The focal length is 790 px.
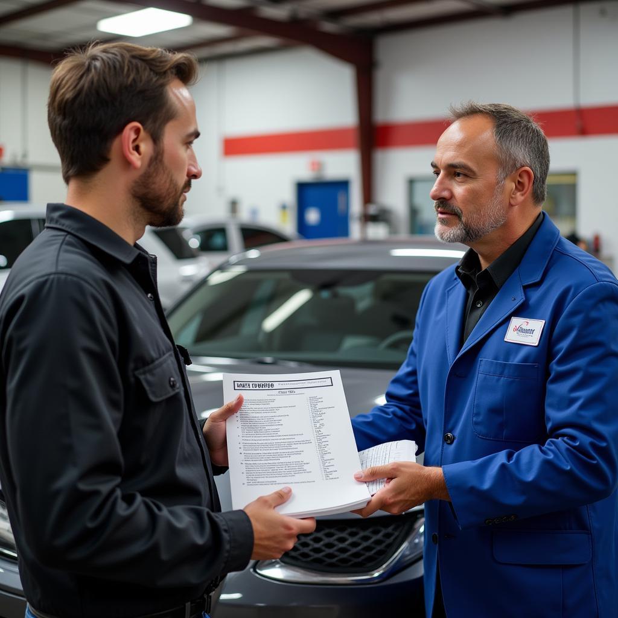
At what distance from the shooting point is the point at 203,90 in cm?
1563

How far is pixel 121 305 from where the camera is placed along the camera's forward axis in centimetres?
120

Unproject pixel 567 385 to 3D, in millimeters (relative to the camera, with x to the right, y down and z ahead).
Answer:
(501, 149, 1526)

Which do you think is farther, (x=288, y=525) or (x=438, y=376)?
(x=438, y=376)

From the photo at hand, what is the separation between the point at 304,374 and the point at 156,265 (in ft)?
1.46

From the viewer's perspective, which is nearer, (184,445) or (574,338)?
(184,445)

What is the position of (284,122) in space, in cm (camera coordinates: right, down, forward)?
(-45, -342, 1444)

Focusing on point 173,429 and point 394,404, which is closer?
point 173,429

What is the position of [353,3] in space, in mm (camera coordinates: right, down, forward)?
(667, -4595, 11836)

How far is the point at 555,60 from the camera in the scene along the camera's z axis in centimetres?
1121

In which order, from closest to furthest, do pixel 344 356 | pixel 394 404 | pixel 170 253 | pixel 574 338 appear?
pixel 574 338, pixel 394 404, pixel 344 356, pixel 170 253

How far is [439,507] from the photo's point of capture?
173cm

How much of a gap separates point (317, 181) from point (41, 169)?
557 centimetres

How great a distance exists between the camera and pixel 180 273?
748cm

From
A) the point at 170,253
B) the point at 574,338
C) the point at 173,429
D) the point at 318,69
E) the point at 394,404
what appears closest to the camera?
the point at 173,429

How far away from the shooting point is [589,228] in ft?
36.2

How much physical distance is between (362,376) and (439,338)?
3.24ft

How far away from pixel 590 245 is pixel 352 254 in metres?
8.33

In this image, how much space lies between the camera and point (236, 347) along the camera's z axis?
10.8 feet

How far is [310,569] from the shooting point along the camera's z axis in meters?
2.09

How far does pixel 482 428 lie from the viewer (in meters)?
1.64

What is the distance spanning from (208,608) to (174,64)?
0.95m

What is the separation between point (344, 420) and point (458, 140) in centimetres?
69
